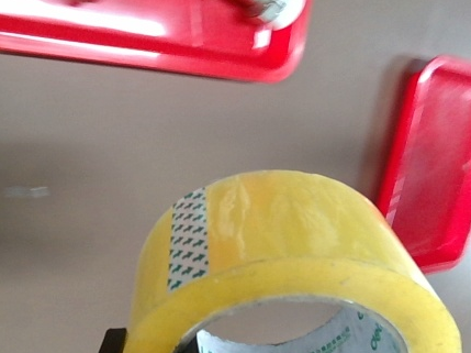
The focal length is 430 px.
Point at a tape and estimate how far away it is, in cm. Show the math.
Pixel: (254, 239)
Opposite edges: (132, 306), (446, 310)
Apparent size = sqrt((446 - 132)^2 + (310 - 306)^2) = 314 px
Actual size: about 9.4 cm
Depth = focal length * actual size / apparent size = 430 * 9.4 / 314 = 12.9 cm
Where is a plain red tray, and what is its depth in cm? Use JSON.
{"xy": [458, 105], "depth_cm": 63.6}
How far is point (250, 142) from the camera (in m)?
0.476
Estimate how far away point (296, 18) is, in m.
0.424
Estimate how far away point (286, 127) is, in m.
0.494
